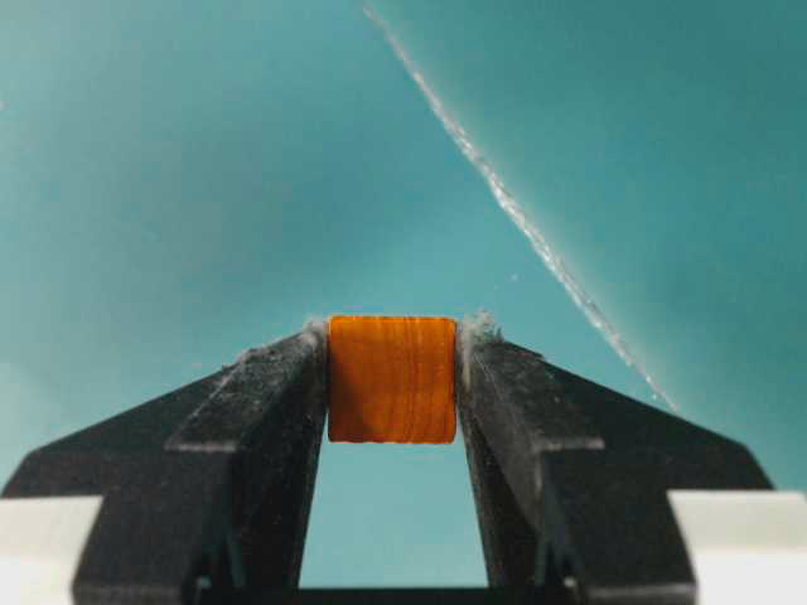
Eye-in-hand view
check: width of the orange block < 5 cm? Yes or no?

yes

